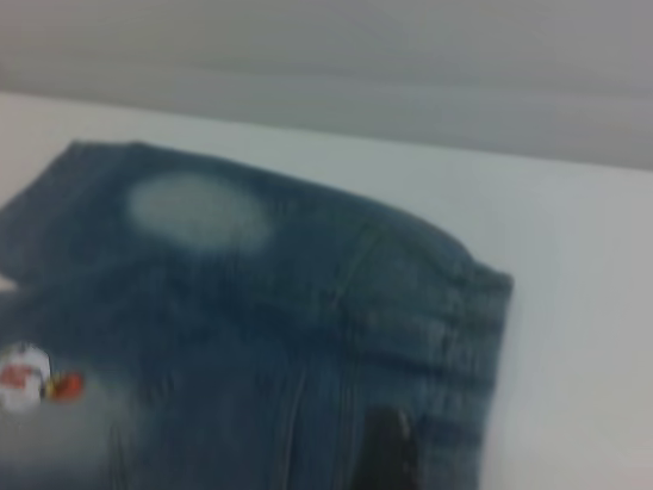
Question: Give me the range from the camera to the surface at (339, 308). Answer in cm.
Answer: Looks like 61.8 cm.

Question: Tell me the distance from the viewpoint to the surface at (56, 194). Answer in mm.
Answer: Close to 756 mm.

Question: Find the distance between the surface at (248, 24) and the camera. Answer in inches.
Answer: About 32.9 in.

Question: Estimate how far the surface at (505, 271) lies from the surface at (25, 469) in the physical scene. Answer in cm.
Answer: That's roughly 42.2 cm.

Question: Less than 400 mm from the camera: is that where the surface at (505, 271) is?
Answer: no

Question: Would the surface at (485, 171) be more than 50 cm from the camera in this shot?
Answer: yes

